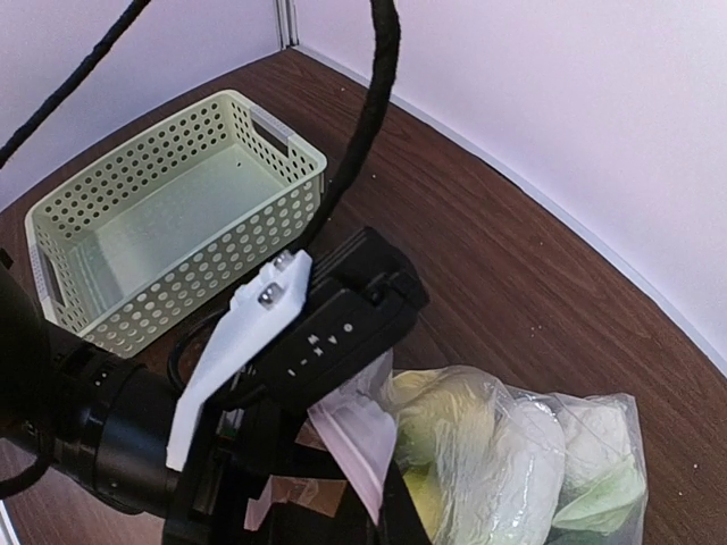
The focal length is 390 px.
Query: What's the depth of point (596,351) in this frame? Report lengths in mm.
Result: About 339 mm
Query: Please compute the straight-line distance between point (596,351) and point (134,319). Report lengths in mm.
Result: About 436 mm
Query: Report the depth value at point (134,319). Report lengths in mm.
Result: About 285 mm
